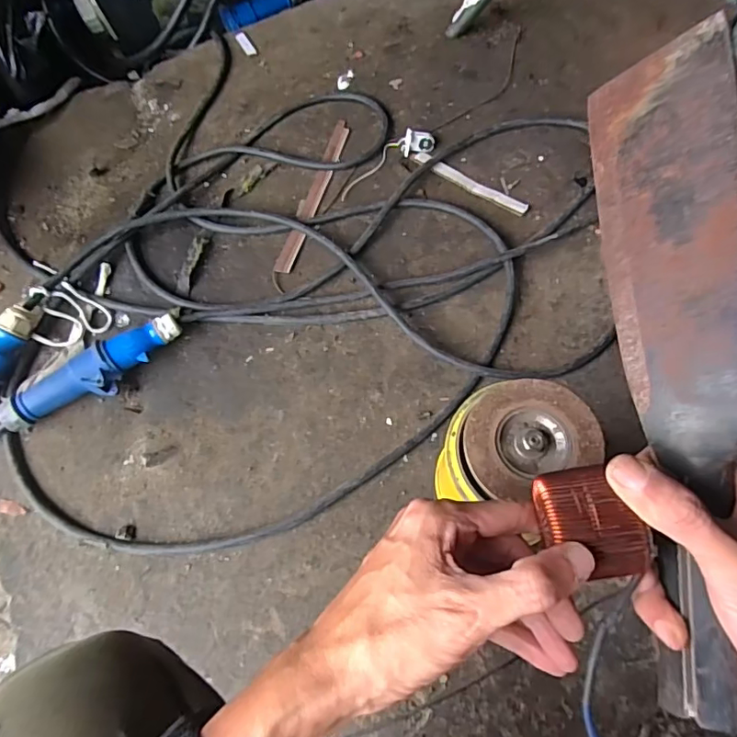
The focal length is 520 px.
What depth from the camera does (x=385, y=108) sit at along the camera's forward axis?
2.788ft

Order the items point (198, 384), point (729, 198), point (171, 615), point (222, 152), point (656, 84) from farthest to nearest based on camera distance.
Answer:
point (222, 152) > point (198, 384) > point (171, 615) > point (656, 84) > point (729, 198)

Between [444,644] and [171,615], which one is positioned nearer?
[444,644]

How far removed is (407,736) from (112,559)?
0.390m

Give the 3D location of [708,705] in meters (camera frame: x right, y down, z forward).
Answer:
(0.141, 0.140, 0.218)

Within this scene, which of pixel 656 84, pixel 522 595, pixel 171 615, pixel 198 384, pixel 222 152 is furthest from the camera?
pixel 222 152

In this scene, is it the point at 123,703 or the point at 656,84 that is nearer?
the point at 123,703

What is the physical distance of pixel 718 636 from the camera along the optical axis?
0.733 feet

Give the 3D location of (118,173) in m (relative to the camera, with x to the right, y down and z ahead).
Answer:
(-0.405, -0.316, 0.847)

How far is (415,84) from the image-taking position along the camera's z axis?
2.840 ft

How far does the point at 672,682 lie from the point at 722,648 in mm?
27

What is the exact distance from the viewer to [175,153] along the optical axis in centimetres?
84.5

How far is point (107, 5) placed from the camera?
0.952 metres

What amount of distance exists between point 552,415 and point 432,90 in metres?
0.702

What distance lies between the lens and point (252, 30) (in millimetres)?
971

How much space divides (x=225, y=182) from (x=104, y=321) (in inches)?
11.07

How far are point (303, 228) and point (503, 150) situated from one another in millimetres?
330

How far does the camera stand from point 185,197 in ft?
2.645

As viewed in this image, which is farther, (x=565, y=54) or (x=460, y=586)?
(x=565, y=54)

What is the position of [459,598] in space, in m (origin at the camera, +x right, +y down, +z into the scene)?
(0.038, 0.096, 0.219)

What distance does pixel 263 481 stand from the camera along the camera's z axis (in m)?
0.634

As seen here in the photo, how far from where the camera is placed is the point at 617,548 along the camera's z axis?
0.226 metres

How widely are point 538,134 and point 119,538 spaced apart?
801 mm
